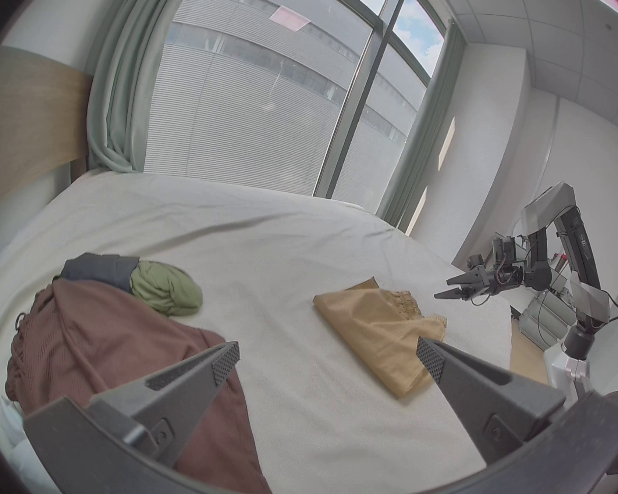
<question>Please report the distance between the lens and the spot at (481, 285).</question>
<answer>Estimated at 30.8 centimetres.</answer>
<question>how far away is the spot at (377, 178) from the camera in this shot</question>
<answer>Roughly 173.1 centimetres.</answer>
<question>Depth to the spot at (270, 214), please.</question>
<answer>77.1 centimetres.</answer>
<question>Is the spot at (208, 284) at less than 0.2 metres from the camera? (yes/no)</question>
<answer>no</answer>
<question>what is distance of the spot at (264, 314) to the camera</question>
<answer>The camera is 32.8 centimetres from the spot at (264, 314).</answer>
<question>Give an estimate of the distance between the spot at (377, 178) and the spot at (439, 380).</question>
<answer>approx 192.4 centimetres</answer>
